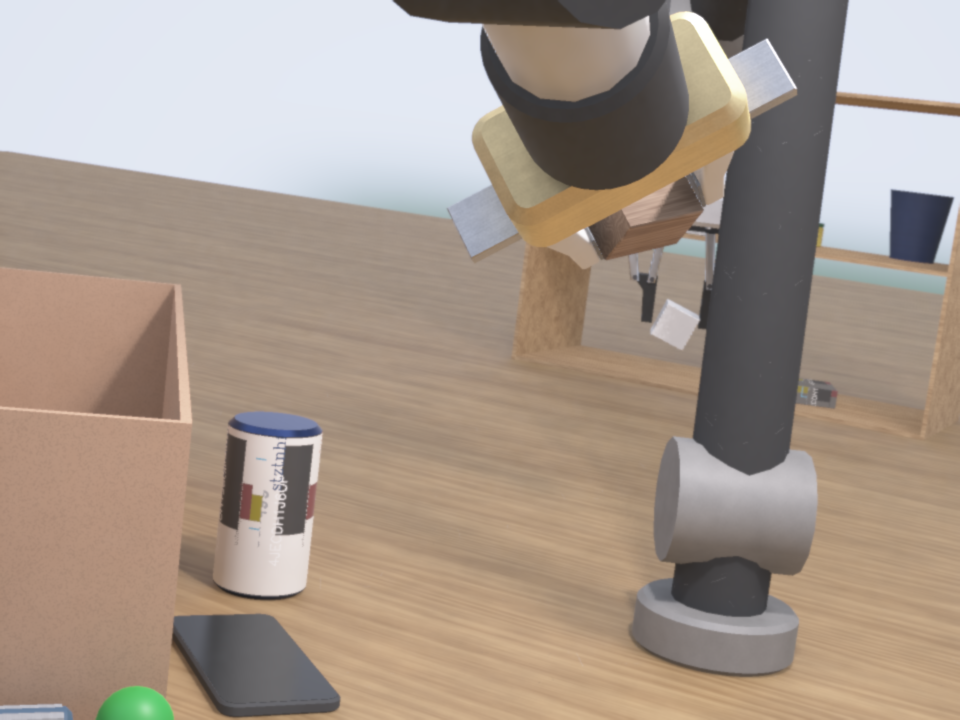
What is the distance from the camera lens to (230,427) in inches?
40.92

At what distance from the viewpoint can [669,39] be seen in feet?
1.451

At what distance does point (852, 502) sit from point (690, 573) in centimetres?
62.2

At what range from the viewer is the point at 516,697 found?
922 millimetres

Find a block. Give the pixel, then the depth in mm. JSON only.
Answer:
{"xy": [674, 325], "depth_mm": 1323}

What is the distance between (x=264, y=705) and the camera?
844 millimetres

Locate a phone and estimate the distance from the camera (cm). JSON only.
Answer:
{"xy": [252, 666], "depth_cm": 89.7}

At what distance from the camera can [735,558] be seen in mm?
1016

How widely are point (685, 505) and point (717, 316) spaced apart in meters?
0.131

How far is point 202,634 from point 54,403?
482mm

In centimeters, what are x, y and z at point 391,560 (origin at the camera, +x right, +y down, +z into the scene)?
(-6.9, 15.7, 117.8)

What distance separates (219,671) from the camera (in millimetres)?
882

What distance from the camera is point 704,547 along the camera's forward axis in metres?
1.010

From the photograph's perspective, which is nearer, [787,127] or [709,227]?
[787,127]

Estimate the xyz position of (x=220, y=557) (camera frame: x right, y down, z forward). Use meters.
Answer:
(-0.181, 0.138, 1.049)

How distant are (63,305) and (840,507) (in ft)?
2.650

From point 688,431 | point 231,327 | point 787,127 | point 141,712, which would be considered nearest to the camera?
point 141,712

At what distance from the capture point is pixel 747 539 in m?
1.006

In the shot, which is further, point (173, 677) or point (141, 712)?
point (173, 677)
